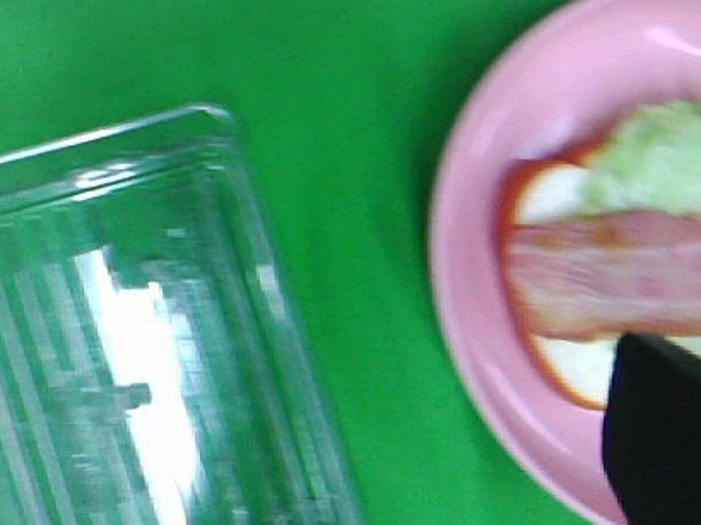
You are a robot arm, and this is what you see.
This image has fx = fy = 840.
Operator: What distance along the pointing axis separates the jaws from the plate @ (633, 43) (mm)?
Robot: 220 mm in the pointing direction.
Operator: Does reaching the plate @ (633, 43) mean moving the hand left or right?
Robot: Right, no doubt.
